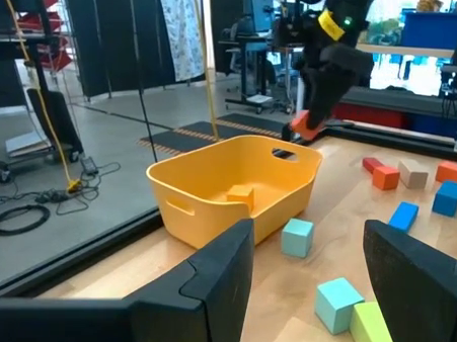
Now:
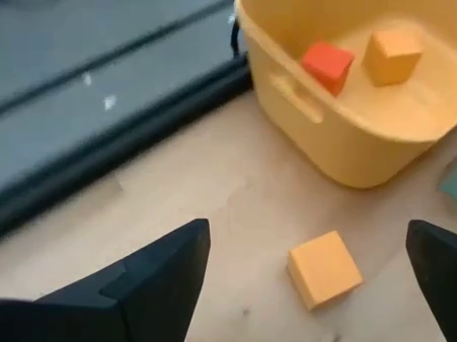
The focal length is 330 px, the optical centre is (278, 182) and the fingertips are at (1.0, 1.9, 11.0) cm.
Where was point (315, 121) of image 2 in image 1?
[192, 215]
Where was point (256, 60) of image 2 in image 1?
[159, 196]
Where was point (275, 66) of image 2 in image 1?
[167, 193]
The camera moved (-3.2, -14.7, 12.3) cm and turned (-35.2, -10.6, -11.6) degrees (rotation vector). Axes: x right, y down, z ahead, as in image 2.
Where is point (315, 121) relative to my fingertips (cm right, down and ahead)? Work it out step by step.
Same point in image 1: (192, 215)
Lens distortion: small
Corrected for the turn = (192, 215) rotated by (35.2, 10.6, 11.6) degrees = (266, -16)
Disparity in y = -16 - 121 = -137 px
Pixels from centre = -16 - 182 = -198 px
Depth = (focal length * move down - pixels from centre * move ahead) / disparity = (330 * (-14.7) - (-198) * 12.3) / (-137) = (-4851 - (-2435.4)) / (-137) = -2415.6 / (-137) = 17.6 cm
Right of the camera = (x - centre x) * depth / focal length = (315 - 278) * 17.6 / 330 = 2.0 cm
Down from the camera = (y - centre y) * depth / focal length = (121 - 182) * 17.6 / 330 = -3.3 cm
Offset = (right, down, depth) - fingertips = (2.0, -3.3, 17.6) - (1.0, 1.9, 11.0) = (1.0, -5.2, 6.6) cm
Between the fingers? no
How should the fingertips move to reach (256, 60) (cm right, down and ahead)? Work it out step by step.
Same point in image 1: (159, 196)
Lens distortion: small
Corrected for the turn = (159, 196) rotated by (35.2, 10.6, 11.6) degrees = (232, -48)
Disparity in y = -48 - 60 = -108 px
Pixels from centre = -48 - 182 = -230 px
Depth = (focal length * move down - pixels from centre * move ahead) / disparity = (330 * (-14.7) - (-230) * 12.3) / (-108) = (-4851 - (-2829)) / (-108) = -2022 / (-108) = 18.7 cm
Right of the camera = (x - centre x) * depth / focal length = (256 - 278) * 18.7 / 330 = -1.2 cm
Down from the camera = (y - centre y) * depth / focal length = (60 - 182) * 18.7 / 330 = -6.9 cm
Offset = (right, down, depth) - fingertips = (-1.2, -6.9, 18.7) - (1.0, 1.9, 11.0) = (-2.2, -8.8, 7.7) cm
Between the fingers? no
